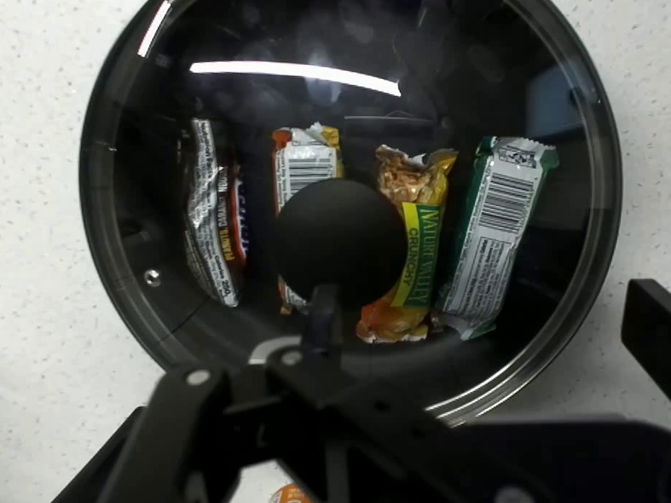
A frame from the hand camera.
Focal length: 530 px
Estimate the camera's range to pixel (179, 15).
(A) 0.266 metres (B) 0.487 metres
(A)
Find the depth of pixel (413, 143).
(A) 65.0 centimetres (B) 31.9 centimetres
(B)
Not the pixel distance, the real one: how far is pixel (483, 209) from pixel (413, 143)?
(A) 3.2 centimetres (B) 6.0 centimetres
(B)
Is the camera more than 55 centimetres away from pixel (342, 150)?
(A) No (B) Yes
(A)
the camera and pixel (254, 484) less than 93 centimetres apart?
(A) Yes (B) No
(A)
